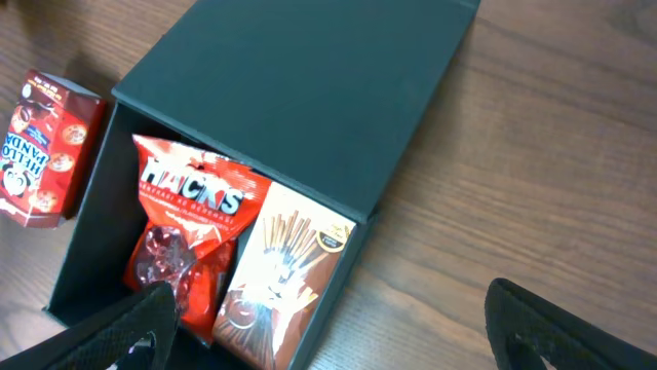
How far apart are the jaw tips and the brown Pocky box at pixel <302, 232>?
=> It measures 15.8 centimeters.
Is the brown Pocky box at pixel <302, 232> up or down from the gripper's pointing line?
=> Move the gripper down.
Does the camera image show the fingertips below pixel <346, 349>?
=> No.
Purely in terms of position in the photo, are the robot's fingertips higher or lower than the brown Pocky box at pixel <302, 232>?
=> The robot's fingertips are lower in the photo.
